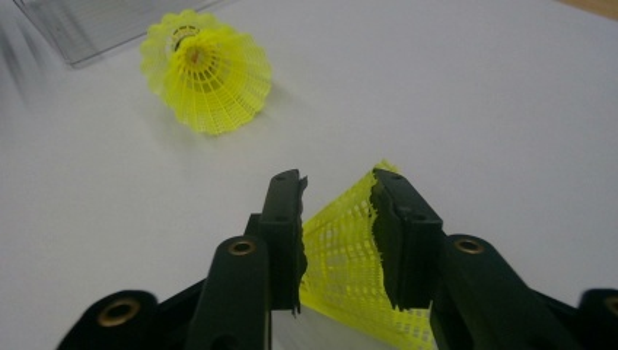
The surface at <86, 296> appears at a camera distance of 15cm.
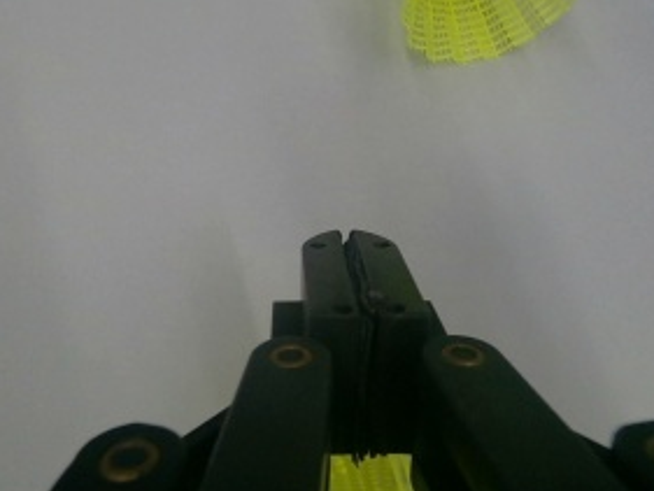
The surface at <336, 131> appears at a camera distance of 17cm.
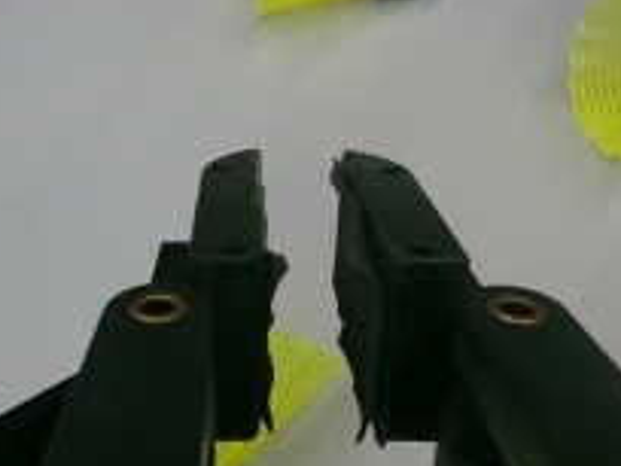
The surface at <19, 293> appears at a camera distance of 26cm.
